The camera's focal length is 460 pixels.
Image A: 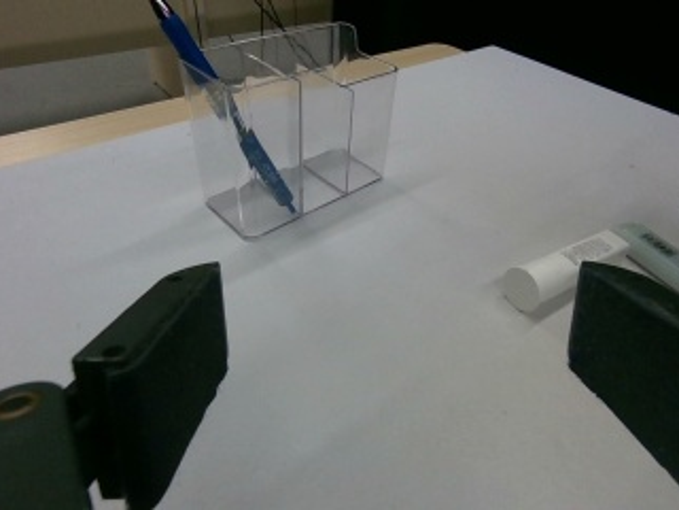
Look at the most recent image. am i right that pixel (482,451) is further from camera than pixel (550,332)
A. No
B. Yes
A.
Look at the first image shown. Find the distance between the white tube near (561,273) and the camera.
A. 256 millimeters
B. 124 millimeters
A.
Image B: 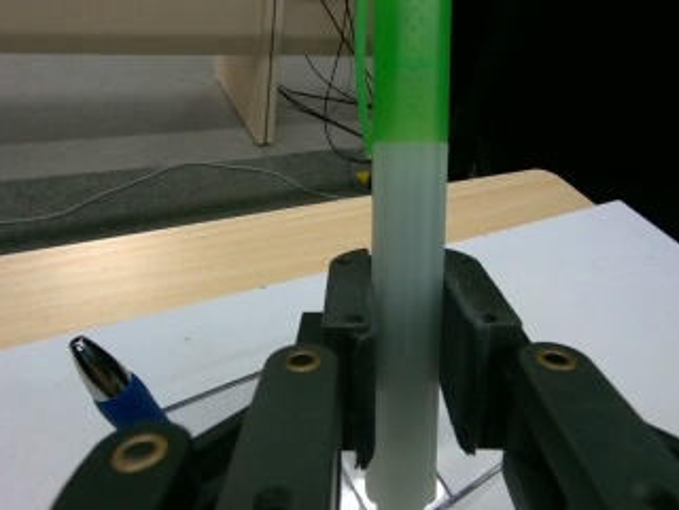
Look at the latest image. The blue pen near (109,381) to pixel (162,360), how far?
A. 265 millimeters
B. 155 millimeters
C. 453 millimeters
B.
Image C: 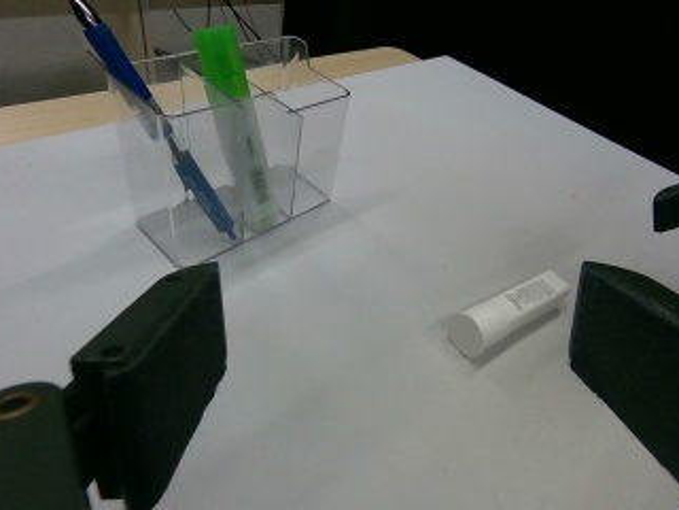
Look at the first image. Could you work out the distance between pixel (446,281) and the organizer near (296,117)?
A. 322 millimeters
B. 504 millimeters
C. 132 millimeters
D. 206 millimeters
C.
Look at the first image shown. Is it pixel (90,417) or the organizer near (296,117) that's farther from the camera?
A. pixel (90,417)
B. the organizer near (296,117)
B.
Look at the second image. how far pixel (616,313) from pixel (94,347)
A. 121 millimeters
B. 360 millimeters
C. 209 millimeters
B.
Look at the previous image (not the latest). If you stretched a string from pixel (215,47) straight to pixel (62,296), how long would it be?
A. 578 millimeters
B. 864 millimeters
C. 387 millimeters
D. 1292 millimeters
D.
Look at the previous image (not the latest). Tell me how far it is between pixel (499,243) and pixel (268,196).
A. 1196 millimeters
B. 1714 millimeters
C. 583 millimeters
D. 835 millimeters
A.
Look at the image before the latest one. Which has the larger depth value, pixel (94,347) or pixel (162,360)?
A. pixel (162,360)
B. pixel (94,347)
A.
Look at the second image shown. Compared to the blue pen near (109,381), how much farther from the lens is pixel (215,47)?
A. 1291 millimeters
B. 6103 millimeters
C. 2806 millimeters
A.
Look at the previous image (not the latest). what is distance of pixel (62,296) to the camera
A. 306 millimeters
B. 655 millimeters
A.
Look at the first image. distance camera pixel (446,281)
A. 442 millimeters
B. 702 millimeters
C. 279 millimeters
C.
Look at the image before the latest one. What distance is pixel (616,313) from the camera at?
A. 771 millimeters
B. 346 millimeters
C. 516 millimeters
B.
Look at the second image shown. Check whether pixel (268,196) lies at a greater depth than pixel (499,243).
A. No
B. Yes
B.
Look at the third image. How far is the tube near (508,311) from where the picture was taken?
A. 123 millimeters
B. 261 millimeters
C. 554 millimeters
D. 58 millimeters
B.
